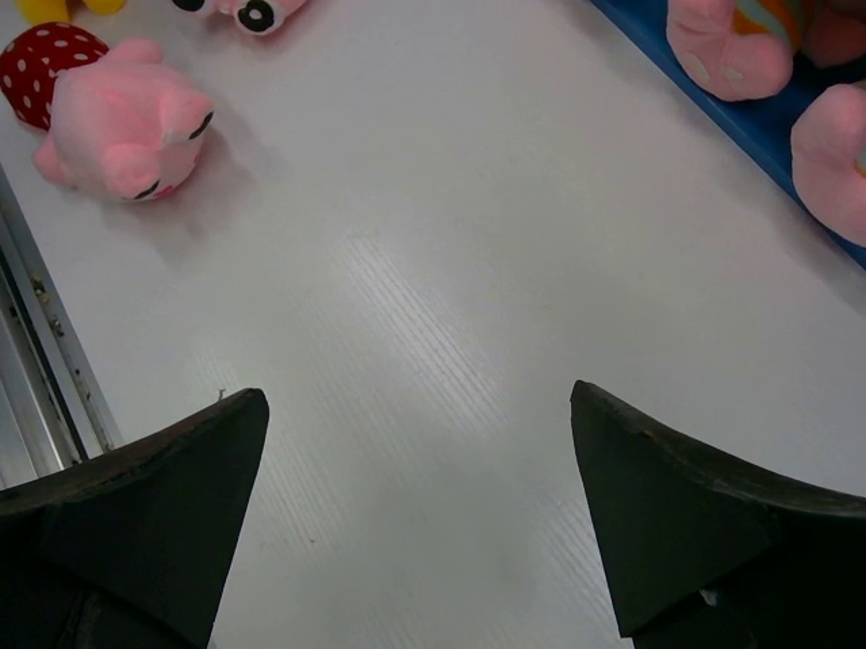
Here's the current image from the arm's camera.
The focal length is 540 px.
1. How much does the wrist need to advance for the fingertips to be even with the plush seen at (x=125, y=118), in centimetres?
About 25 centimetres, forward only.
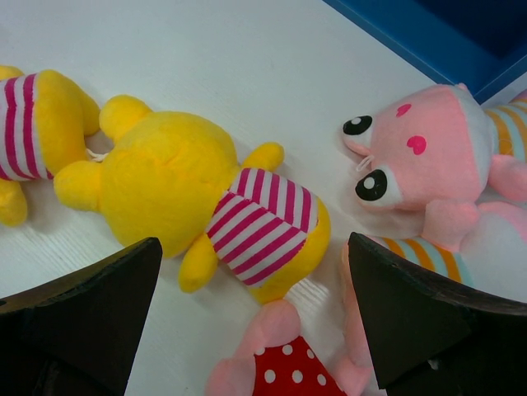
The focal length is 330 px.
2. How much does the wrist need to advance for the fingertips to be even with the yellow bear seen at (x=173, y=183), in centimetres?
About 7 centimetres, forward only.
